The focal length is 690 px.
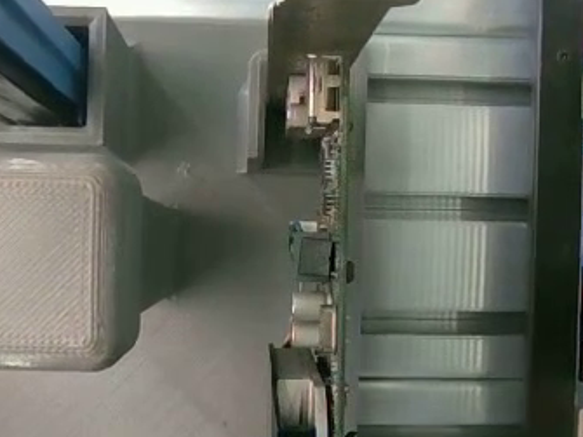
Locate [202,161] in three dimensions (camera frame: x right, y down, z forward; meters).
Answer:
(-0.030, -0.019, 0.229)

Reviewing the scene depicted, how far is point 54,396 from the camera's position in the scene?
223 millimetres

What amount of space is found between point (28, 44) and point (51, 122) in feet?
0.13

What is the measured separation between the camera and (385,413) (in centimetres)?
23.4

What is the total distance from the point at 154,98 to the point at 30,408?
0.11 metres

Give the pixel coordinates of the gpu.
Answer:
(321, 275)

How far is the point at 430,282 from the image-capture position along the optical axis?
9.30 inches

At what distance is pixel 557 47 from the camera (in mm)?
223

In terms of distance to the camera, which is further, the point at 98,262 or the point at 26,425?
the point at 26,425

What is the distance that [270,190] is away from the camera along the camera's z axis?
9.04 inches

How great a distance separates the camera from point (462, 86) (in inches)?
9.41

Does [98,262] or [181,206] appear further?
[181,206]

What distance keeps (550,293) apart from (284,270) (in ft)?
0.28

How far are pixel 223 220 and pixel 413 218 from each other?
65 millimetres

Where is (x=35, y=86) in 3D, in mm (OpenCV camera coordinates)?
(-59, -30, 158)

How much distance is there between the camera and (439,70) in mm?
239

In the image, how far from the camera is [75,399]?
0.22 m

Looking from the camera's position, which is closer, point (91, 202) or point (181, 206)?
point (91, 202)
